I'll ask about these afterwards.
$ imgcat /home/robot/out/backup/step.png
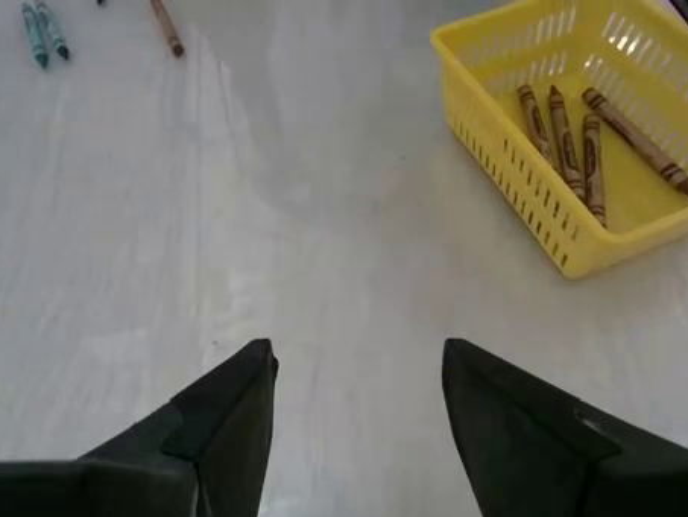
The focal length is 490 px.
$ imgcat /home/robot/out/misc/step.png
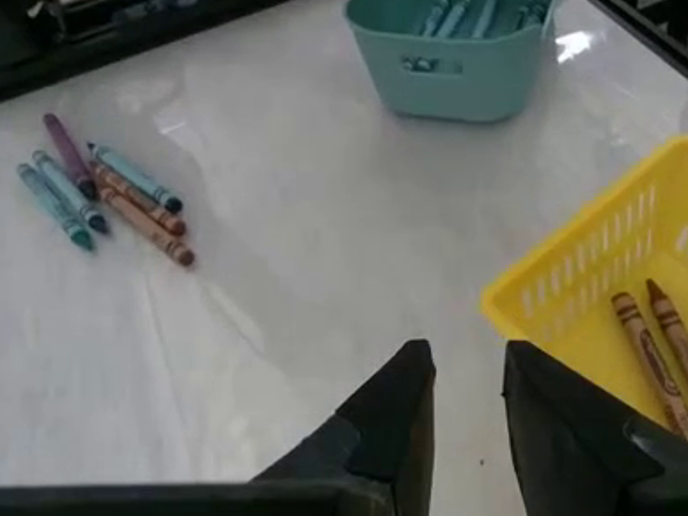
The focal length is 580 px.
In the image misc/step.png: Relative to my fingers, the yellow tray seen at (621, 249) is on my right.
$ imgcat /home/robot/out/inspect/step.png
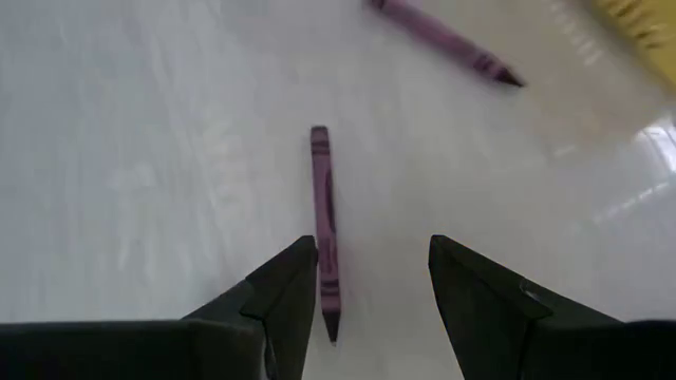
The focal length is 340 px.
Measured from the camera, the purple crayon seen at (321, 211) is 14.5cm away.
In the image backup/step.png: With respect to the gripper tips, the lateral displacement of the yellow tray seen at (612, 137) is 16.2cm to the right.
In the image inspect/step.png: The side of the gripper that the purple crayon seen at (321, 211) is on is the left.
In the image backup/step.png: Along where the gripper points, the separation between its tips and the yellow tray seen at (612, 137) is 19.6cm.
